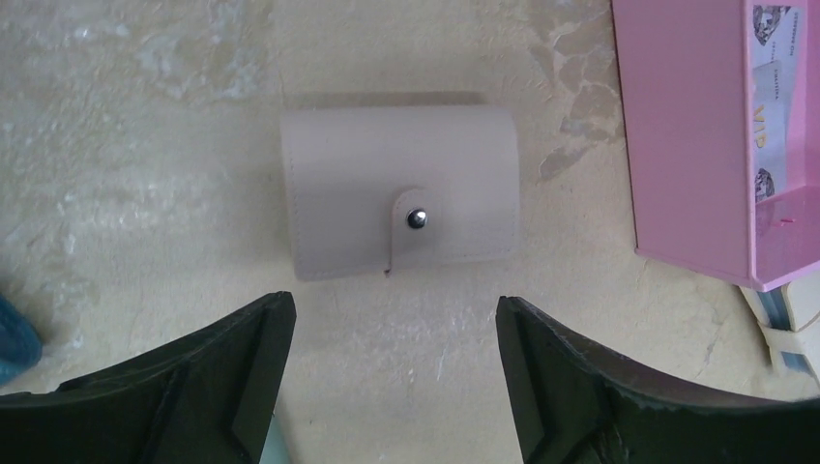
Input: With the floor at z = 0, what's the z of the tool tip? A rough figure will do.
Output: 7 cm
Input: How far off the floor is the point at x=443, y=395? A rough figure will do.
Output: 0 cm
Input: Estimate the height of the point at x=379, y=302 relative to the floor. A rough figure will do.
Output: 0 cm
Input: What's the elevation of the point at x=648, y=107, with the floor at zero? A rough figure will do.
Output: 2 cm
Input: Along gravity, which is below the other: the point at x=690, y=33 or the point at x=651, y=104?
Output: the point at x=651, y=104
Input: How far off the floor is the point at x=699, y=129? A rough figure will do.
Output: 5 cm
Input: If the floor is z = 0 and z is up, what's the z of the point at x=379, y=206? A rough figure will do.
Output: 3 cm
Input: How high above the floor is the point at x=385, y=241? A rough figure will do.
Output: 3 cm
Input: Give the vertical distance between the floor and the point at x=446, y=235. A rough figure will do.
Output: 3 cm
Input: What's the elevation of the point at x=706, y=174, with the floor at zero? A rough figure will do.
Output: 5 cm
